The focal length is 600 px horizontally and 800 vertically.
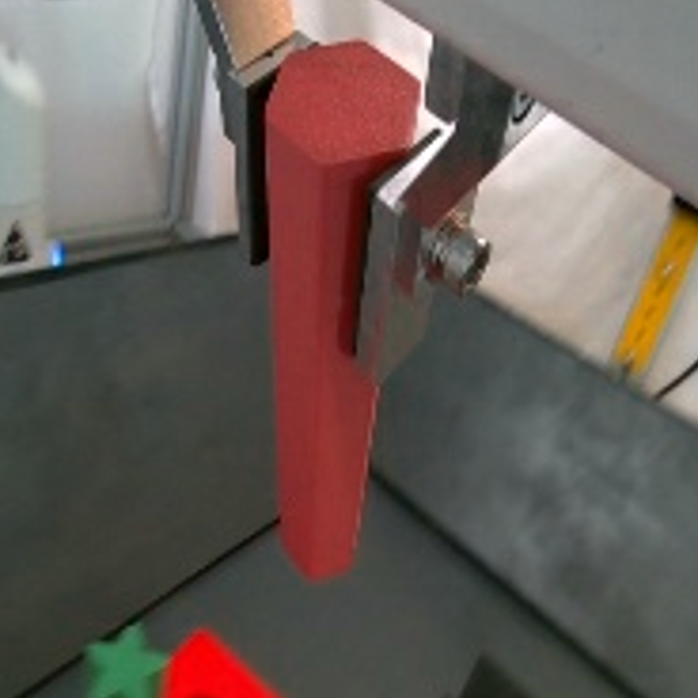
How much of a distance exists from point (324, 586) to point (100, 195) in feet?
2.49

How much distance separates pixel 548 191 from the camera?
0.73m

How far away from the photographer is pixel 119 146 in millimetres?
1048

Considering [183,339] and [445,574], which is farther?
[445,574]

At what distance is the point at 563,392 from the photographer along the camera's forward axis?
65.2 cm

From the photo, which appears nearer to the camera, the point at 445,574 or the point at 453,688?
the point at 453,688

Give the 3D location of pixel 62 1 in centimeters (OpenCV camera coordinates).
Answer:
(-43.5, -39.6, 88.7)

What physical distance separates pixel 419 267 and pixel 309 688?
0.40 m

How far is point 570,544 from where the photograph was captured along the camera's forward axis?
59.4 cm

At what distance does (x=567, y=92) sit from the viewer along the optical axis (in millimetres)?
75

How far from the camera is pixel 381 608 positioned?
20.94 inches

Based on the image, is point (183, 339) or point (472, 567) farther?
point (472, 567)

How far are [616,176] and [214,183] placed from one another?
0.66m

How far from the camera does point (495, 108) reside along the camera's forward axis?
101mm

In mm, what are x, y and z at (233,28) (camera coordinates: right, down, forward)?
(-24, -49, 123)

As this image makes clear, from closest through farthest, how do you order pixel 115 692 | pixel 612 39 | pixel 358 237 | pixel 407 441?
pixel 612 39, pixel 358 237, pixel 115 692, pixel 407 441

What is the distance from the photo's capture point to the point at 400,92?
0.12m

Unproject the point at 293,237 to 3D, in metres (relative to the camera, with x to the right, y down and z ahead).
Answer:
(-0.012, -0.018, 0.128)

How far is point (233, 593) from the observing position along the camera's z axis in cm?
49.4

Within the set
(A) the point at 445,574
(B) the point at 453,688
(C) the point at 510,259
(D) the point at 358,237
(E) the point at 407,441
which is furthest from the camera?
(C) the point at 510,259

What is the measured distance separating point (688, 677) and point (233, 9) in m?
0.59

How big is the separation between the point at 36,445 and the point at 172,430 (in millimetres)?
117

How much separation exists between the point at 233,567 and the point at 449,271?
1.471 feet
